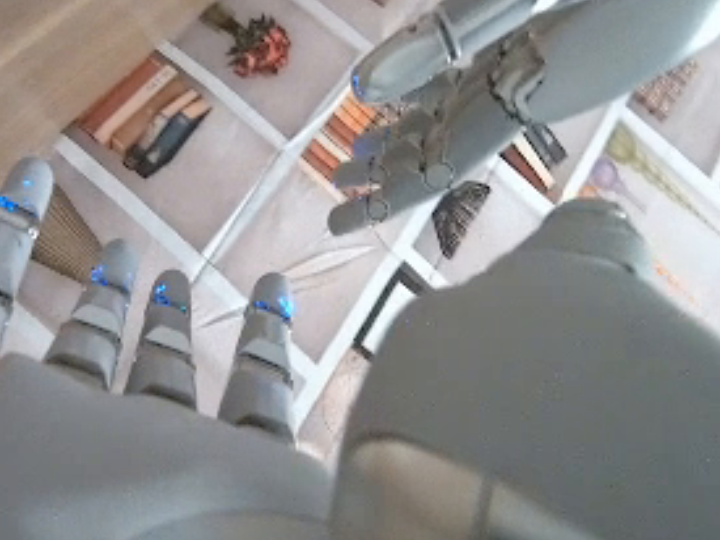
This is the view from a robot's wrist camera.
Query: Let me know the depth of the surface at (477, 260). Give it in inches. Return JSON.
Result: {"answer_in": 28.9}
Query: Let me know whether the surface at (200, 72) is farther from the camera than 30 inches. Return JSON.
Result: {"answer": false}
Query: Tell me the distance between the camera and the surface at (386, 22). Give it in inches. Return JSON.
Result: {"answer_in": 30.9}
Query: what depth is the surface at (58, 279) at
Give it in inches. Return JSON.
Result: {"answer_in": 19.1}
Query: What depth would a depth sensor at the camera report for the surface at (323, 56), in inches? Return JSON.
Result: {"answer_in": 28.3}
Query: What is the true 3D distance from the surface at (210, 407) to the surface at (386, 22), in inches? Return JSON.
Result: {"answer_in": 20.2}
